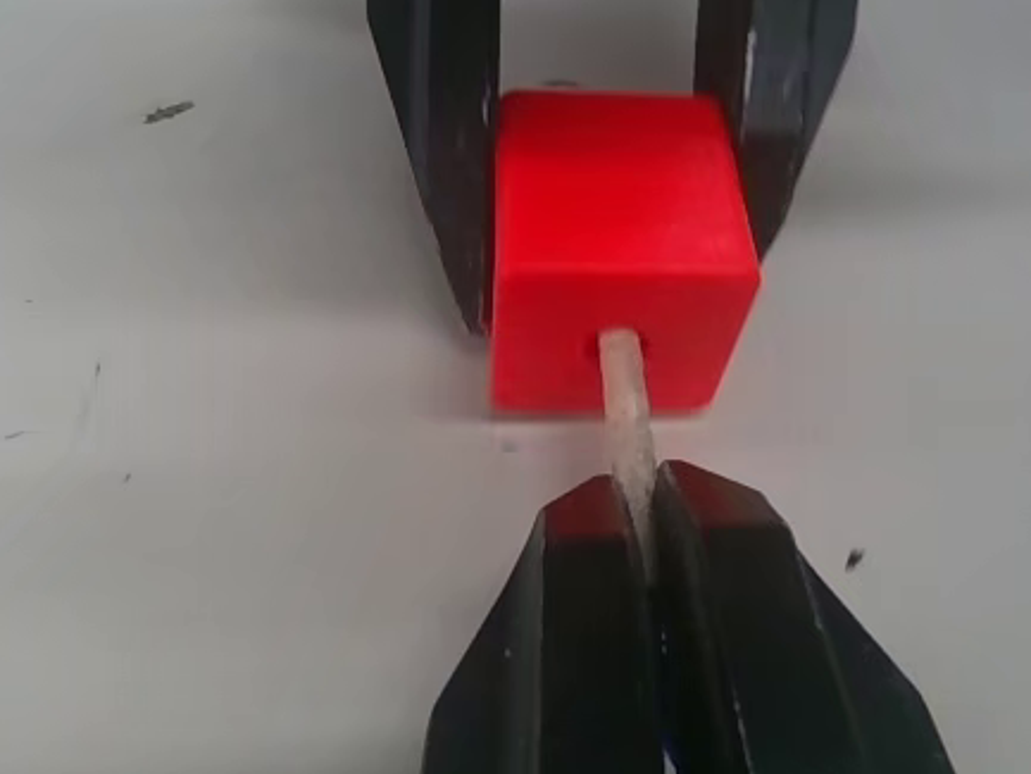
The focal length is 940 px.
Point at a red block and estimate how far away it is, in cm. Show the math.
Position in the image: (622, 229)
Edges: (496, 250), (755, 256)
Size in the image = √((755 - 496)² + (256 - 250)²) = 259 px
Real size ≈ 2.8 cm
Depth = focal length × real size / size in the image = 940 × 2.8 / 259 = 10.2 cm
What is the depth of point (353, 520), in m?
0.113
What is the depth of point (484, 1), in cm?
10.5
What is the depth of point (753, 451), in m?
0.120
